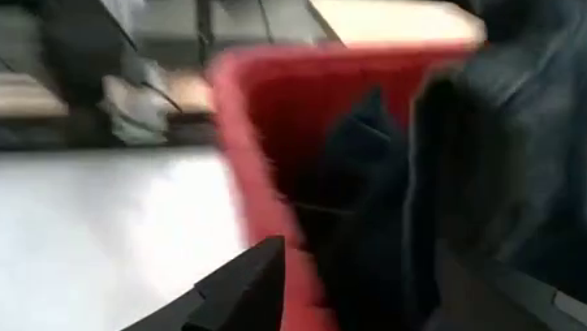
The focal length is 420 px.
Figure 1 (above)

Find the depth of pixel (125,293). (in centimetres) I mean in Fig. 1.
39.9 cm
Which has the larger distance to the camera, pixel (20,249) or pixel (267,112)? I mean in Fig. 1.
Pixel (20,249)
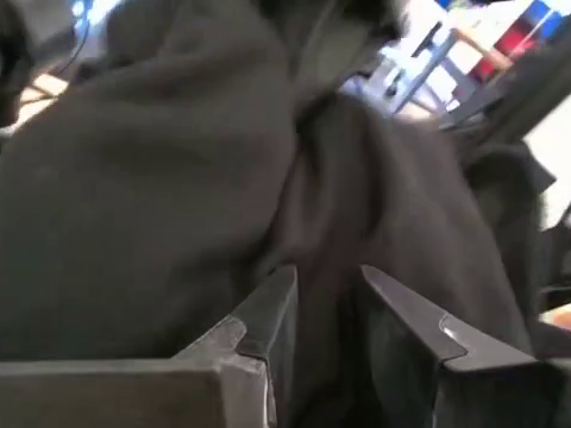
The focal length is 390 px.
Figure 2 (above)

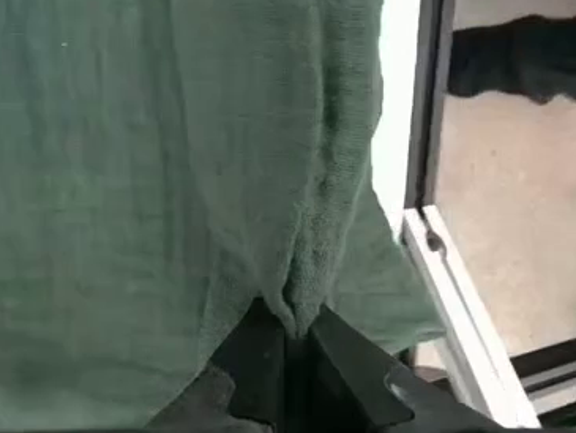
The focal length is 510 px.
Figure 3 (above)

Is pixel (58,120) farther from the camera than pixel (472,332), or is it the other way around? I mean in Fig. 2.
Pixel (58,120)
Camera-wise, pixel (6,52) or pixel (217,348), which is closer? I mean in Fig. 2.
Pixel (217,348)
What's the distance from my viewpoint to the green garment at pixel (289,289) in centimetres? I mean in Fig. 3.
10.5 cm
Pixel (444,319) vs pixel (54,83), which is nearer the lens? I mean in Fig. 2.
Pixel (444,319)
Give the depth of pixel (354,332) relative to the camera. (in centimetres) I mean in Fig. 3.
8.8 cm
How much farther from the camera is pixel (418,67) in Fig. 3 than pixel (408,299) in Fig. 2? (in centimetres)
14.9 cm
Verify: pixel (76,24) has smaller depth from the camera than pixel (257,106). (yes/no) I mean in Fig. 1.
No
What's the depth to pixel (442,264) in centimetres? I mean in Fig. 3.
24.5 cm
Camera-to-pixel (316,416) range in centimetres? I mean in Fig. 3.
8.4 cm
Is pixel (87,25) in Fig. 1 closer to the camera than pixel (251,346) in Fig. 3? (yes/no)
No
